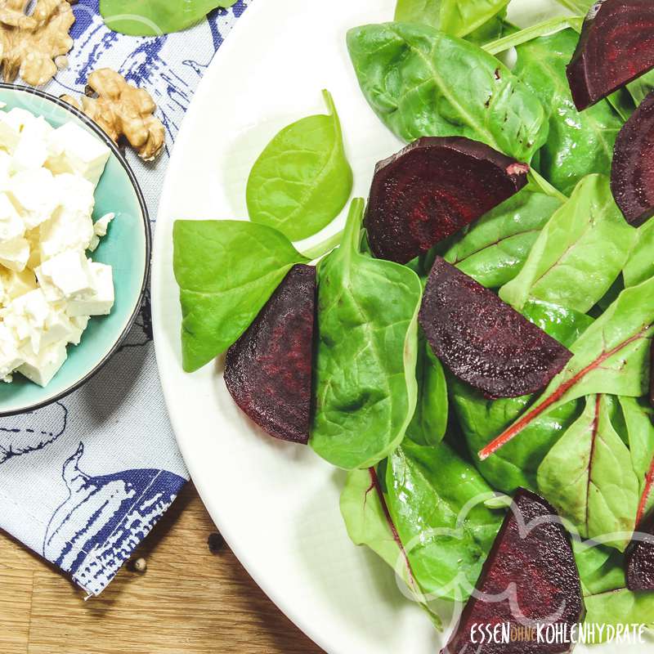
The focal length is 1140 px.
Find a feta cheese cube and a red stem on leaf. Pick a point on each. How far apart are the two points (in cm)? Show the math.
Feta cheese cube: pixel (77, 152), depth ~ 33.8 cm
Red stem on leaf: pixel (550, 400), depth ~ 31.8 cm
Offset in the image plane ~ 15.5 cm
Depth offset = 33.8 - 31.8 = 2.0 cm
Total distance = sqrt(offset in the image plane**2 + depth offset**2) = sqrt(15.5**2 + 2.0**2) = 15.6 cm
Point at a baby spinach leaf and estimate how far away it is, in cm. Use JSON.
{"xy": [364, 354], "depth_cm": 32.0}
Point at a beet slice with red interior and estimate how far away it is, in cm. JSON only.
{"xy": [277, 359], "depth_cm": 32.6}
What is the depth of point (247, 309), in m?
0.33
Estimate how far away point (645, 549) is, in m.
0.32
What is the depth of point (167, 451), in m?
0.38
